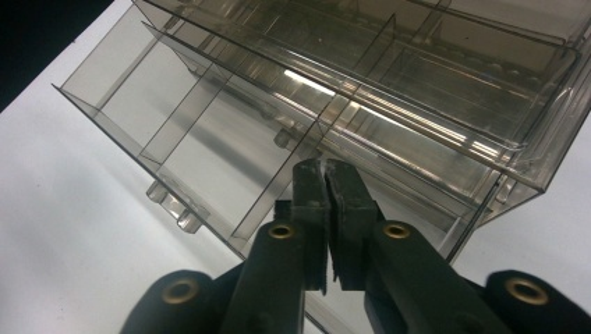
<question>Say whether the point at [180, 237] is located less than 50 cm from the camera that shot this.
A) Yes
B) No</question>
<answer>A</answer>
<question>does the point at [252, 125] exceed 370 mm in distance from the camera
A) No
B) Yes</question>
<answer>A</answer>
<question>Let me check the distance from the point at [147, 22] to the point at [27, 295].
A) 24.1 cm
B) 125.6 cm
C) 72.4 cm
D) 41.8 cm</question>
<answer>A</answer>
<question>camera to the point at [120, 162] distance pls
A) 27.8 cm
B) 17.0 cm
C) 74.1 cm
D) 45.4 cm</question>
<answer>A</answer>
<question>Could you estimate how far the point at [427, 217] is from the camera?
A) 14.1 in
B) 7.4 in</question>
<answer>B</answer>
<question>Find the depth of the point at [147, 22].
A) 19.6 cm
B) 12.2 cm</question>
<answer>A</answer>
